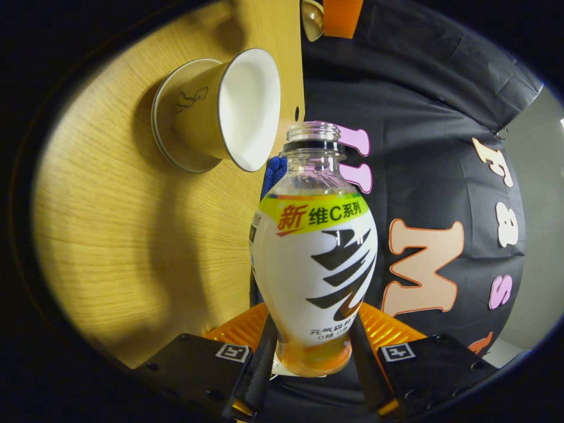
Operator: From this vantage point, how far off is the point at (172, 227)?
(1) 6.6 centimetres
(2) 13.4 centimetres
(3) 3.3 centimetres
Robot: 2
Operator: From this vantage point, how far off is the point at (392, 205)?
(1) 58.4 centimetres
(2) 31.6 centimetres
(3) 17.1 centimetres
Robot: 1
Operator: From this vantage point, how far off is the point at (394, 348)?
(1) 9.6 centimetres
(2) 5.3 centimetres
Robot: 2
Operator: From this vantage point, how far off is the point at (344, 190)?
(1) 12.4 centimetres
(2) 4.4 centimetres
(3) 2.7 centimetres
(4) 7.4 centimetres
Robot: 4
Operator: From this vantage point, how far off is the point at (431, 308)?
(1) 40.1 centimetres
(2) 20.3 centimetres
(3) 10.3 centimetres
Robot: 1
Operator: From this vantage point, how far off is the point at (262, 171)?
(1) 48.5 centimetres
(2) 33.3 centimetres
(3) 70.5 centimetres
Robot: 2
